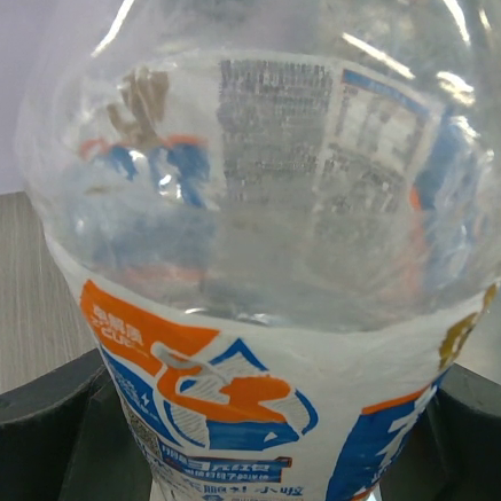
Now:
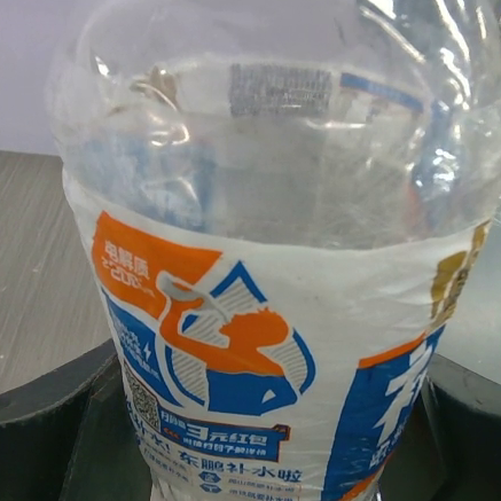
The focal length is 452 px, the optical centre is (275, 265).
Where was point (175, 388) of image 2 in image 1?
moved
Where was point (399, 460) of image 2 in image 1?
on the gripper
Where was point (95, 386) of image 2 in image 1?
on the gripper
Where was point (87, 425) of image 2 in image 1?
on the gripper
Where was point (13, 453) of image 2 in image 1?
on the gripper
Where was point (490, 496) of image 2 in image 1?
on the gripper
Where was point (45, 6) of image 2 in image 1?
out of view
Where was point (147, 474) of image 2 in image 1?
on the gripper
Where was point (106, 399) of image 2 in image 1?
on the gripper
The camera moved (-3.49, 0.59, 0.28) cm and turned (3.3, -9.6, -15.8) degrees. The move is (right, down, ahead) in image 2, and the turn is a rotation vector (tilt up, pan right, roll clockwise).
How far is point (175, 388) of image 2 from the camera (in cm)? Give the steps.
Same point in image 1: it moved, so can't triangulate
Depth by eye ≈ 6.9 cm
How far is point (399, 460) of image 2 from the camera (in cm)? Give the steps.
Same point in image 1: it moves with the camera, so can't triangulate
Depth by eye ≈ 10.1 cm
